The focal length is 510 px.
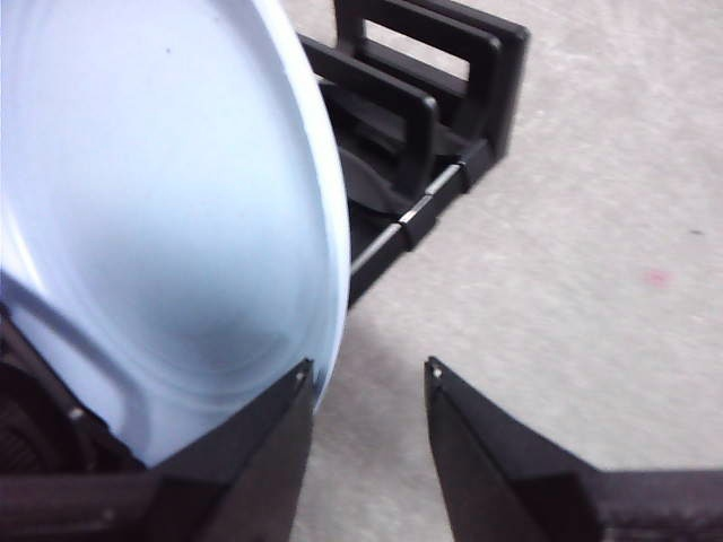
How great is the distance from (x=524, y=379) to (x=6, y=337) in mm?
199

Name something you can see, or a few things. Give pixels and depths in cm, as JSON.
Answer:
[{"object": "blue plate", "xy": [171, 216], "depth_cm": 15.6}]

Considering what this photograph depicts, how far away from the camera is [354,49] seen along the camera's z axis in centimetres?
30.9

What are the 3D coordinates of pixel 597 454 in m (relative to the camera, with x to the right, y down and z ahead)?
(0.092, 0.074, 0.208)

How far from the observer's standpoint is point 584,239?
266 millimetres

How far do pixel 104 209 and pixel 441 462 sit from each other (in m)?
0.134

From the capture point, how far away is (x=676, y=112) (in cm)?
31.1

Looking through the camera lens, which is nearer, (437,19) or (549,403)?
(549,403)

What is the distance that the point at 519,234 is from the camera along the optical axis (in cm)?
27.2

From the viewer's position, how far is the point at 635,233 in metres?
0.266

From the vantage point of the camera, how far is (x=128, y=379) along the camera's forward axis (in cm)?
18.5

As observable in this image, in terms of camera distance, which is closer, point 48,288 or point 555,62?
point 48,288

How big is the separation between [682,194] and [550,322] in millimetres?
111

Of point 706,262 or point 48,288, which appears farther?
point 706,262

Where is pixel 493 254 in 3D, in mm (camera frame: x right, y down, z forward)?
(64, -9, 267)

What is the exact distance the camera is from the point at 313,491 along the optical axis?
0.212 metres

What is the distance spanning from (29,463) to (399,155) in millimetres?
219

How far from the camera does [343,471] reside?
215mm
